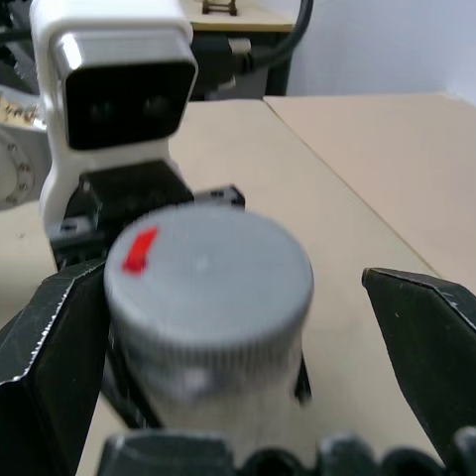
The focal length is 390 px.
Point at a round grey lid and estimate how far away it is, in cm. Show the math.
Location: (205, 280)
Endpoints: (104, 281), (312, 281)
Apparent size = 312 − 104 = 208 px
Real size ≈ 4.5 cm
Distance = focal length × real size ÷ apparent size = 390 × 4.5 ÷ 208 = 8.4 cm
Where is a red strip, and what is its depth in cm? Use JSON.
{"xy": [135, 263], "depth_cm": 8.8}
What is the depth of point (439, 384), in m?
0.07
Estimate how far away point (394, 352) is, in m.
0.09
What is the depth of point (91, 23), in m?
0.10
